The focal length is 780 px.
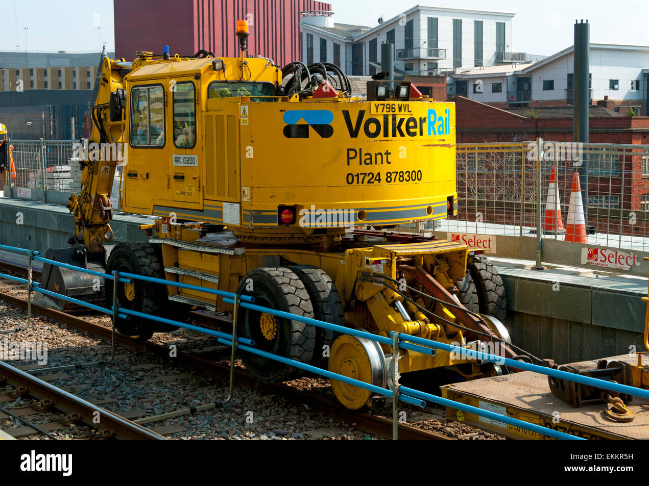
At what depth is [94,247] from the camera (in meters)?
14.0

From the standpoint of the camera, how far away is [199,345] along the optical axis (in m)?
11.8

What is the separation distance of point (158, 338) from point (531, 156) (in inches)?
251

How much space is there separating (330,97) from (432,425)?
3.86m

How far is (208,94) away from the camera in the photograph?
979 cm

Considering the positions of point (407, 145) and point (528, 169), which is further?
point (528, 169)

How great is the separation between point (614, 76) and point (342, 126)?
180ft

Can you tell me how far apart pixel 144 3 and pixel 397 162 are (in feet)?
208

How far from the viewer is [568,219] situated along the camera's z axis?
11716 mm

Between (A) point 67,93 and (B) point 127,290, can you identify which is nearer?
(B) point 127,290

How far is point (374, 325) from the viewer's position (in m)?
9.33

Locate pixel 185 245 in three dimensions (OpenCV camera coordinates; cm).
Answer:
(-188, 3, 1058)

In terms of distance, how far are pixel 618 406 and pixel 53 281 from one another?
10.6 meters

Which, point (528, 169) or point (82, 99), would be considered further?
point (82, 99)

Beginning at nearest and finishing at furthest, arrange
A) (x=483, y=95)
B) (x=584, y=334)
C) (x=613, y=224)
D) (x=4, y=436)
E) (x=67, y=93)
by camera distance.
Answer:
(x=4, y=436) → (x=584, y=334) → (x=613, y=224) → (x=483, y=95) → (x=67, y=93)

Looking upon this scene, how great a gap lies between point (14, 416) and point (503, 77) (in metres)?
56.9

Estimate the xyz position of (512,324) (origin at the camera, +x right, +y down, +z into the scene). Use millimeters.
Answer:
(2521, 1086, 10469)

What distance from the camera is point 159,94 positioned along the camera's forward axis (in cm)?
1048

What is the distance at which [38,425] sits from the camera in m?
8.46

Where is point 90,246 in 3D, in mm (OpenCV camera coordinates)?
(-4165, 64, 13926)

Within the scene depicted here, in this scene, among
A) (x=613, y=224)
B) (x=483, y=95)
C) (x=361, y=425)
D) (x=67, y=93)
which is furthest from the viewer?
(x=67, y=93)

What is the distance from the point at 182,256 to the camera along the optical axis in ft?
36.1

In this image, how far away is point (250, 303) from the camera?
8.89 m
